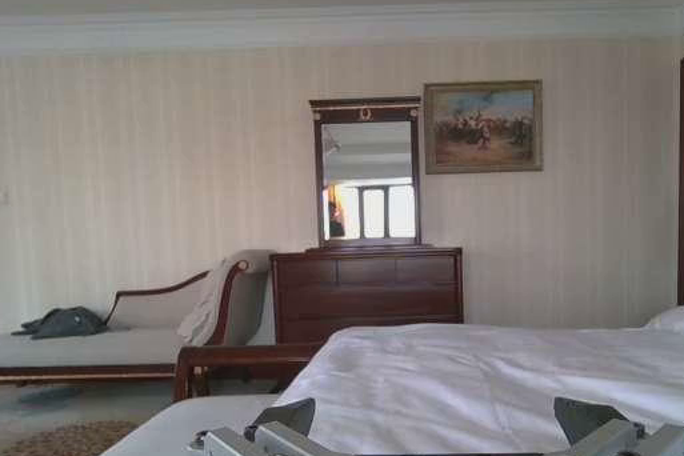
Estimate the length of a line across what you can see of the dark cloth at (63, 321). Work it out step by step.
Actual size ≈ 53.3 cm
Opposite edges: (21, 325), (101, 319)
Apparent size = √((101 - 21)² + (325 - 319)²) = 80 px
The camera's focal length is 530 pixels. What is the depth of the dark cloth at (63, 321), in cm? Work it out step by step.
Depth = focal length × actual size / apparent size = 530 × 53.3 / 80 = 353.1 cm
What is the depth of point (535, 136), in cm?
360.8
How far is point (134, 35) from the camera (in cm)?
354.2
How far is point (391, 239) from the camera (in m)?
3.610
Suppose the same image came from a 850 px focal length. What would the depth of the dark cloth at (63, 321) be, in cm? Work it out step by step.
Depth = focal length × actual size / apparent size = 850 × 53.3 / 80 = 566.3 cm
